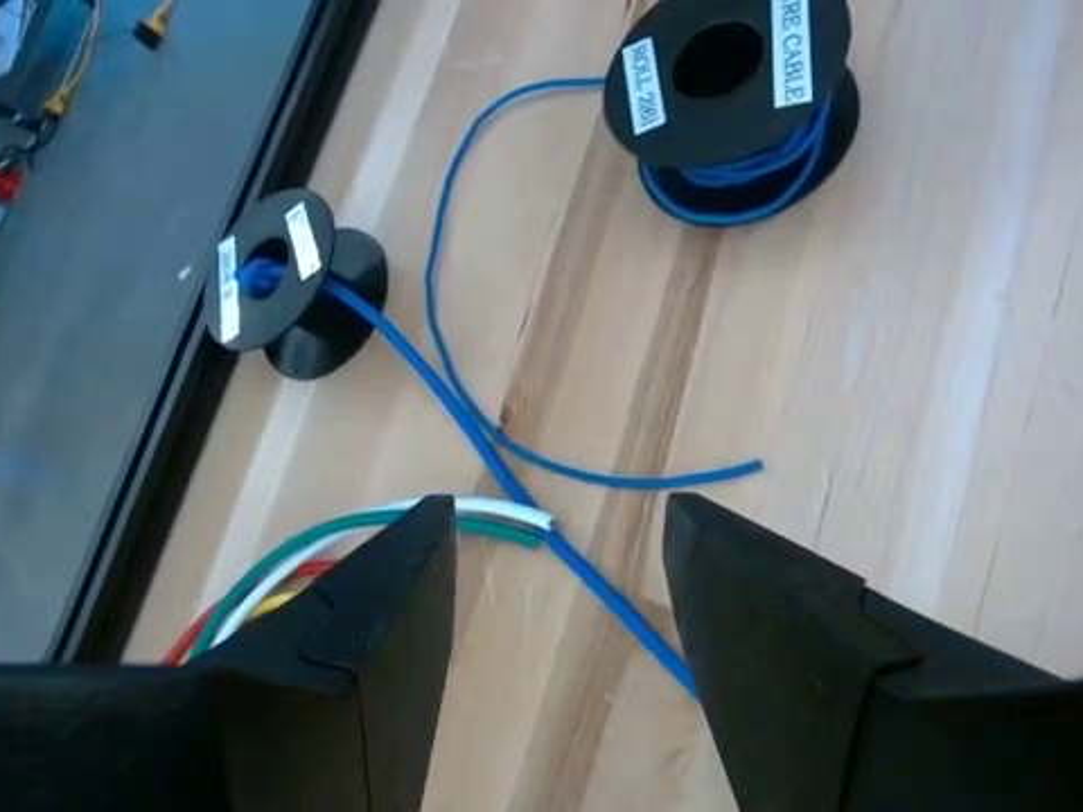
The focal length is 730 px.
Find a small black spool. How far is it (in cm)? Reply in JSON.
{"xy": [727, 113], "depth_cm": 20.0}
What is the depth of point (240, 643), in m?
0.064
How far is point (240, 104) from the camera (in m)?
1.978
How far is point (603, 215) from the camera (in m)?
0.250
